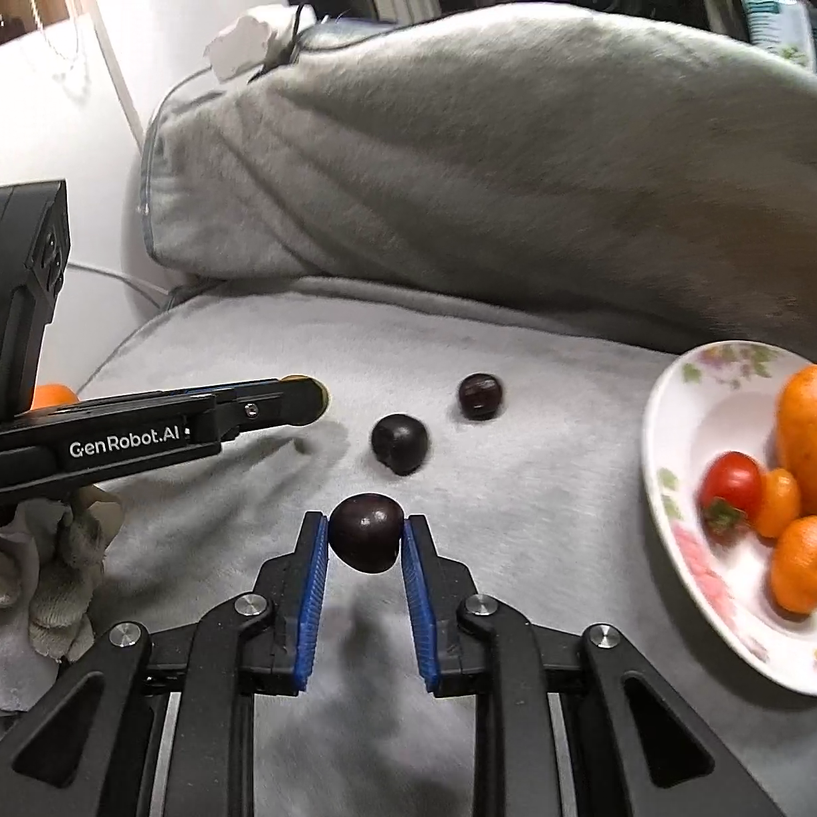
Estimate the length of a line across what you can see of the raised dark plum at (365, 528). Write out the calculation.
Actual size ≈ 2.6 cm
Edges: (358, 571), (371, 493)
Size in pixels = √((371 − 358)² + (571 − 493)²) = 79 px
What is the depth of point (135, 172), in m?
0.34
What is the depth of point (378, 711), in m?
0.12
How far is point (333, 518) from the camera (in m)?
0.13
